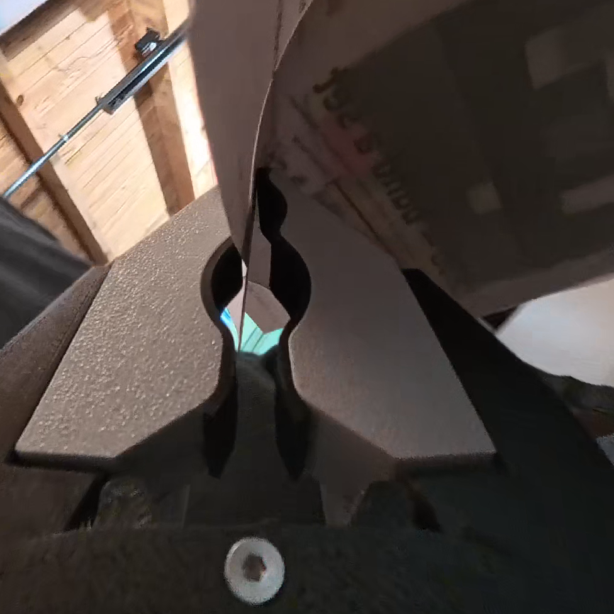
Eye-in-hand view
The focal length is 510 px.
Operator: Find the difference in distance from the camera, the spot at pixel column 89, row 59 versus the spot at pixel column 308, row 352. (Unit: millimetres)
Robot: 3136 millimeters.
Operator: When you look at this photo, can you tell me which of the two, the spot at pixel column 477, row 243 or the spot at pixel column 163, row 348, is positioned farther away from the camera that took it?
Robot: The spot at pixel column 477, row 243.
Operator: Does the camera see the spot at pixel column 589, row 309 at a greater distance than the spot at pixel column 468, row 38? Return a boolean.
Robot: True
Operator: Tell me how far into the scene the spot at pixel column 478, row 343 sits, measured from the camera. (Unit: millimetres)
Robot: 85 millimeters.
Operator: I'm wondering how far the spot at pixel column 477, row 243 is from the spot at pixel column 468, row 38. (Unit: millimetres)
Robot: 73 millimeters.
